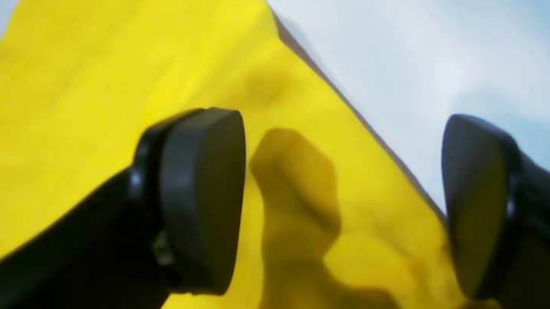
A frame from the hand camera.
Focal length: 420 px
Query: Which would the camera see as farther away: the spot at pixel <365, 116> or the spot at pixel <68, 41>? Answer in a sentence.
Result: The spot at pixel <68, 41> is farther.
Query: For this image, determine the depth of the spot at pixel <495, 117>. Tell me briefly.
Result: Roughly 4.7 inches.
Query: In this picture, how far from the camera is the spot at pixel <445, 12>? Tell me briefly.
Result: Depth: 5.1 inches.
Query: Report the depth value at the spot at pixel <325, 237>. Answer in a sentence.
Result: The camera is 5.5 inches from the spot at pixel <325, 237>.
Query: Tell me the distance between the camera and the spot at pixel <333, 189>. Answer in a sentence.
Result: I'd estimate 5.5 inches.
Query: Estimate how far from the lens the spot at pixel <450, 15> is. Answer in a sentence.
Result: It's roughly 5.1 inches from the lens.
